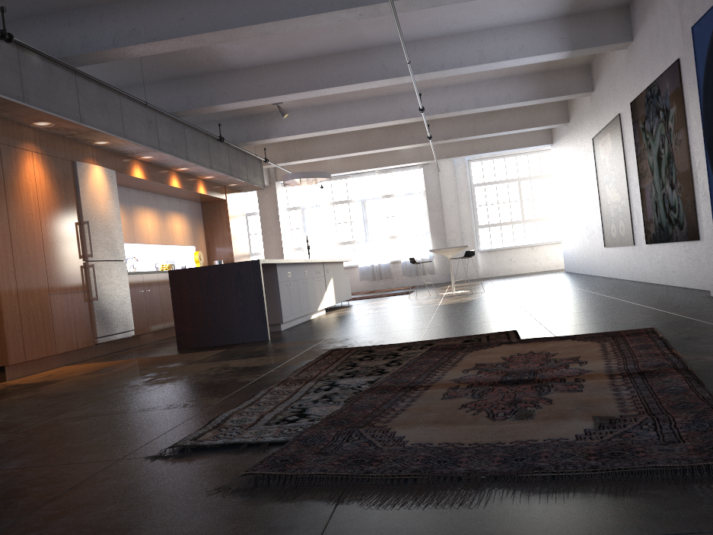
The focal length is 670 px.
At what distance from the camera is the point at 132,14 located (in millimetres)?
7575

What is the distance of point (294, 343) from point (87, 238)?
318 centimetres

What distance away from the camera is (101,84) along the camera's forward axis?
8337mm

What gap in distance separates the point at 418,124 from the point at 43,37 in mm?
9446

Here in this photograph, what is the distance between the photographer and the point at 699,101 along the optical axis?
21.6 ft

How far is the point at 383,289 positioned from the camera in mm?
21253

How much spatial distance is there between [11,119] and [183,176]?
455 cm

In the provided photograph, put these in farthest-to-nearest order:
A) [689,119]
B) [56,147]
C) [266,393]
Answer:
[56,147]
[689,119]
[266,393]

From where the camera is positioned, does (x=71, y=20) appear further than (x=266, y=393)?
Yes

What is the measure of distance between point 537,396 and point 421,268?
1814 cm

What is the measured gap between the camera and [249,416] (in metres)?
3.38

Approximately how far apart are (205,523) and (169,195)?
10907 mm

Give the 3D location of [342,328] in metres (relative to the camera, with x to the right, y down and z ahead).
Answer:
(-0.17, 0.76, 8.40)

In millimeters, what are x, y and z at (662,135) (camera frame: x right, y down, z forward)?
(3952, -1711, 8626)

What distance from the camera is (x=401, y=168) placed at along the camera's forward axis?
21.4 m

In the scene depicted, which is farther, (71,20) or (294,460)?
(71,20)

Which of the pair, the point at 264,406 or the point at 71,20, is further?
the point at 71,20

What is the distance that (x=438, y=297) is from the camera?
1274 cm

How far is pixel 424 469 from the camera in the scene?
86.2 inches

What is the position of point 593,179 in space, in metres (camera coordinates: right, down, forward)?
(4.70, -1.74, 13.30)

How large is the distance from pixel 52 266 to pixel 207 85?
13.4 ft

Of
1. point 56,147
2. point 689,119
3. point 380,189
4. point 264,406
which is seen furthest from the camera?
point 380,189

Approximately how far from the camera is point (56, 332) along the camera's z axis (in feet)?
25.1
